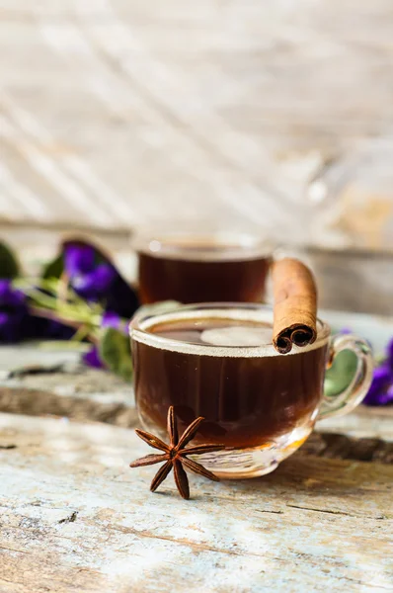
Q: Estimate the camera's range to the cinnamon stick. Report lengths in centimeters. Roughly is fine. Answer in JSON.
A: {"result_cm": 41}
Q: I'm trying to figure out if the clear glass mug @ (238, 382) or the second glass cup @ (202, 267) is closer to the camera. Which? Answer in JSON.
A: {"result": "clear glass mug"}
Q: How far is the star anise from where the picture was taken in centimeters? Roughly is fine. Answer in JSON.
A: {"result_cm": 40}
Q: Along the viewing direction, how far away is the spot at (50, 286) in centimeters? Roughly is fine. Answer in JSON.
A: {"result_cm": 65}
Q: What's the camera depth reading for the spot at (312, 158) in centimeters? Roughly is fine. Answer in JSON.
A: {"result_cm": 71}
Q: Does the spot at (278, 429) sit beyond the 70 cm mark from the camera? Answer in JSON.
A: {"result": false}
Q: Can you tell how far the spot at (98, 224) is from the camera in centimeters? Roughly is fine. Answer in JSON.
A: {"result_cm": 77}
